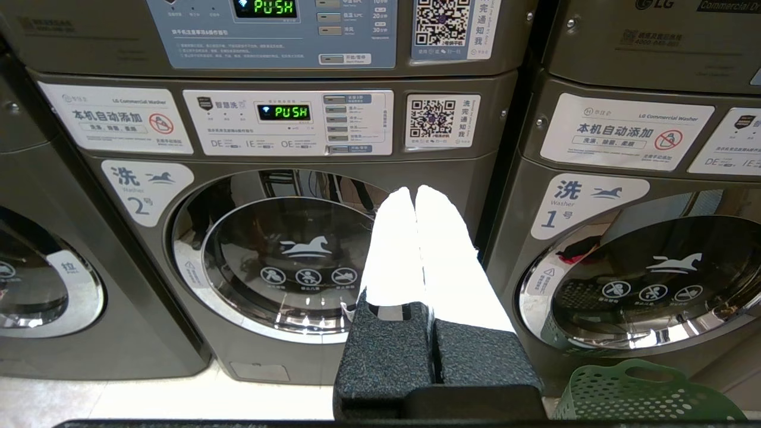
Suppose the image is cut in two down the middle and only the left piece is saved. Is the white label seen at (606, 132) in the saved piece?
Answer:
no
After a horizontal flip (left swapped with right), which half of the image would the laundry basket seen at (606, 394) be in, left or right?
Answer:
left
